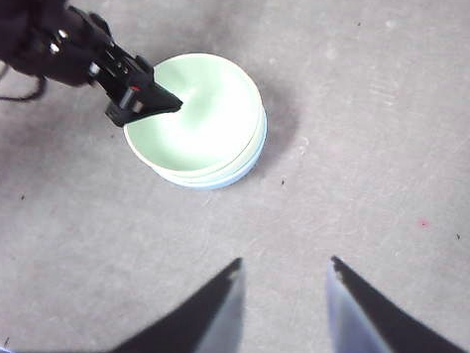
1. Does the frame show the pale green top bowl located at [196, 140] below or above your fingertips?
above
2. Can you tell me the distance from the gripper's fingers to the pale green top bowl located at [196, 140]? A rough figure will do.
~37 centimeters
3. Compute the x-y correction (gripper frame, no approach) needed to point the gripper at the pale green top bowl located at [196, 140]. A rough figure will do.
left by 10 centimeters, down by 6 centimeters
